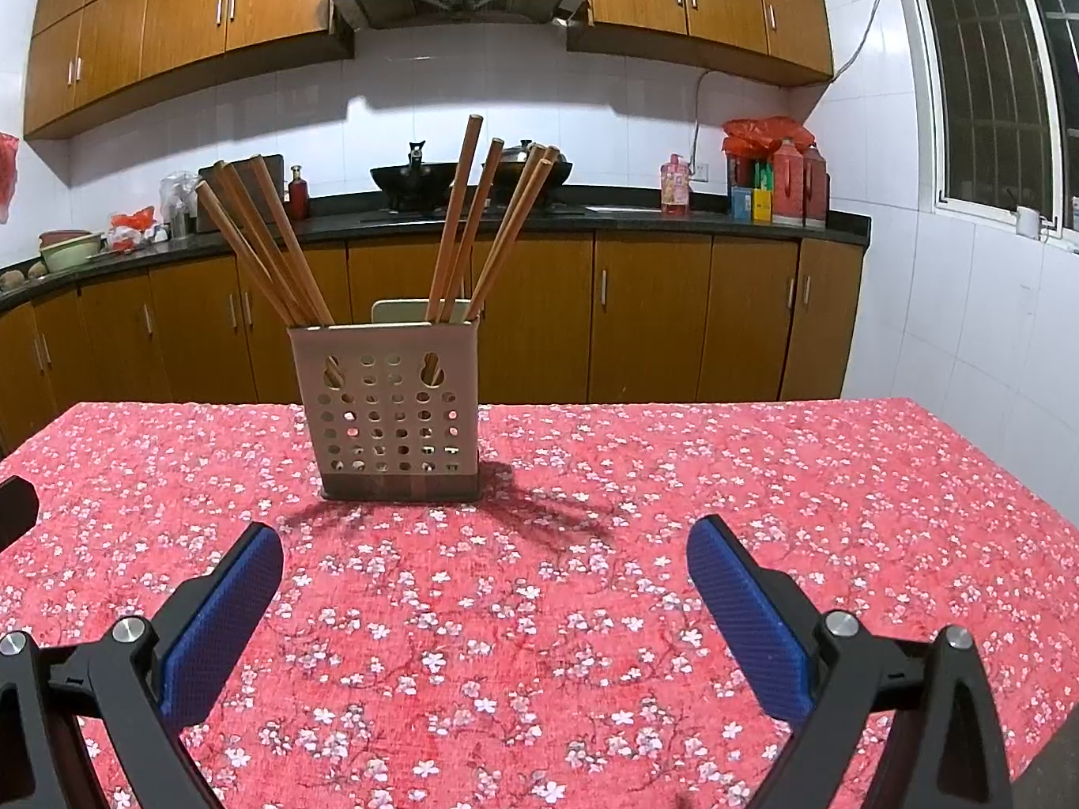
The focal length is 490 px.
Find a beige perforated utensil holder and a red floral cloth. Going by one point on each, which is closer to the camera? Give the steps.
Beige perforated utensil holder: pixel (388, 392), depth ≈ 33.7 cm
Red floral cloth: pixel (502, 695), depth ≈ 21.2 cm
Comparison: 21.2 < 33.7
Closer to the camera: red floral cloth
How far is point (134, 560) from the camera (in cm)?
28.0
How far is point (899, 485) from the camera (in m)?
0.34
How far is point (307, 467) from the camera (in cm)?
41.5
